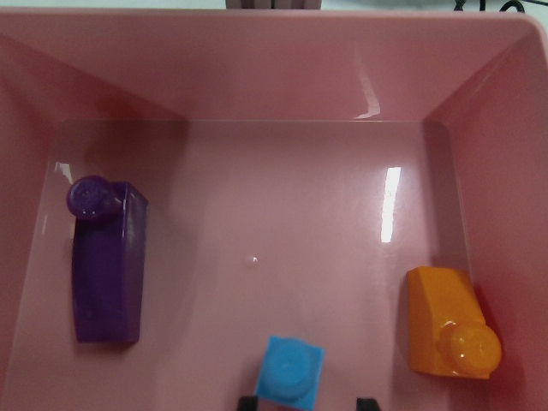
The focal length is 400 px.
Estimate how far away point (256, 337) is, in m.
0.254
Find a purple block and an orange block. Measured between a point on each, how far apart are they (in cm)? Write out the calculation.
Purple block: at (109, 210), depth ≈ 23.0 cm
Orange block: at (451, 342), depth ≈ 20.6 cm
Difference across the image ≈ 20.1 cm
Depth difference = 23.0 - 20.6 = 2.4 cm
Distance = √(difference across the image² + depth difference²) = √(20.1² + 2.4²) = 20.2 cm
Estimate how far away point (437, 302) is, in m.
0.230
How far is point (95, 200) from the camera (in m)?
0.225
